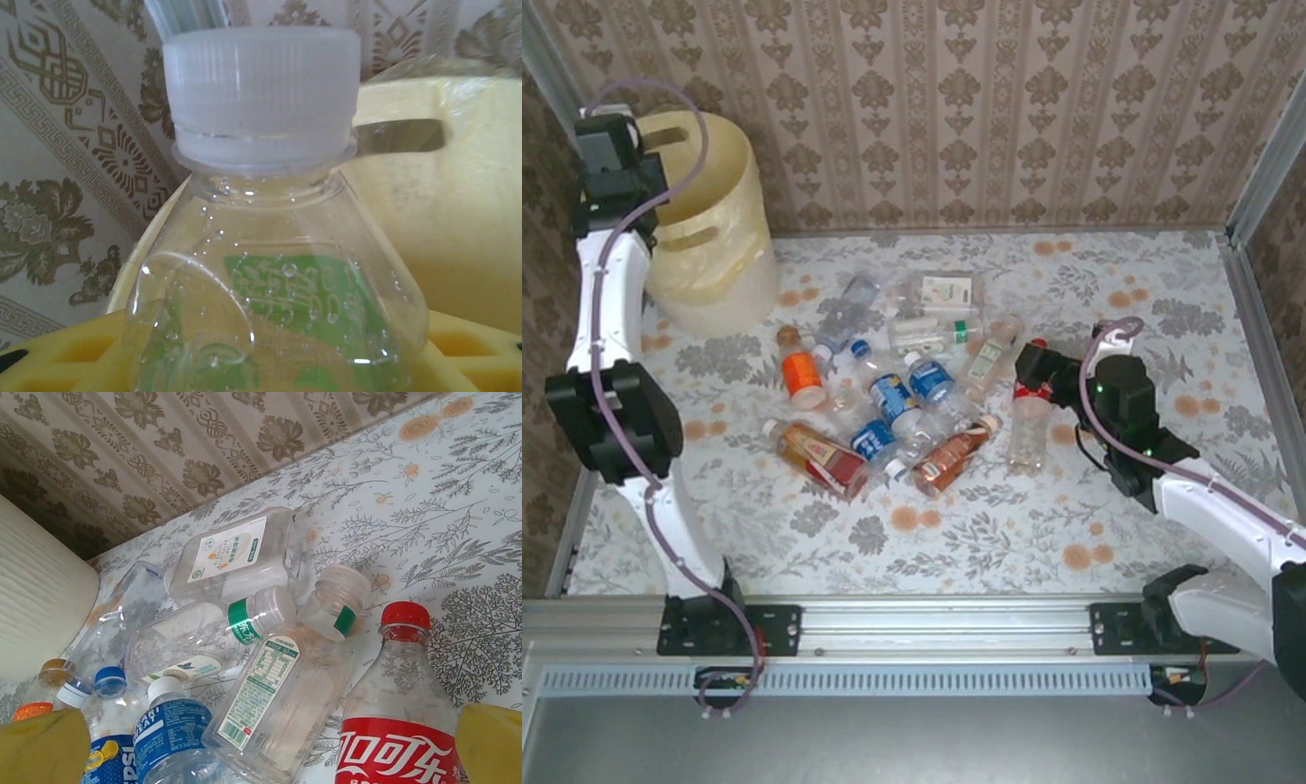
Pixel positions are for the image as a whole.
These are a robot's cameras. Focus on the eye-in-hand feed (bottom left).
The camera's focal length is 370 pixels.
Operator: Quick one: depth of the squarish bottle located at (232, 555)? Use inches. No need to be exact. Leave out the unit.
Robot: 14
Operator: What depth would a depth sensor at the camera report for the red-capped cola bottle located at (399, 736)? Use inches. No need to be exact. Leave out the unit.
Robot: 7
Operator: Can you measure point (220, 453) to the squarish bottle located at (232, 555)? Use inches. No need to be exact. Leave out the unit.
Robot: 10
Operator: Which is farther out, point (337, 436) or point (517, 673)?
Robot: point (337, 436)
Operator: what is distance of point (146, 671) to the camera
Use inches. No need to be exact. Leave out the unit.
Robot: 13
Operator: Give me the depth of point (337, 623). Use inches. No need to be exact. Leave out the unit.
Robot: 10
